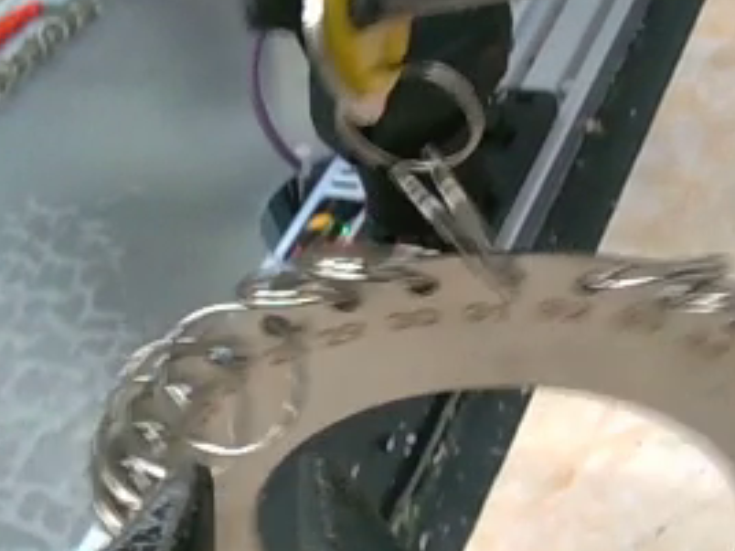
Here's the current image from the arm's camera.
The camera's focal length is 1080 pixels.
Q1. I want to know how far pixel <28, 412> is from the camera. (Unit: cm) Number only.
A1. 54.7

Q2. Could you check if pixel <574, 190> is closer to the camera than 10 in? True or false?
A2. False.

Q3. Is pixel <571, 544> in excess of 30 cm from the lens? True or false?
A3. True.

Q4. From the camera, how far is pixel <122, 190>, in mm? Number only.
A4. 664

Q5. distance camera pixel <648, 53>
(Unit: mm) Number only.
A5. 631

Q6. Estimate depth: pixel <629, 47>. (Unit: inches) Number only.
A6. 25.3

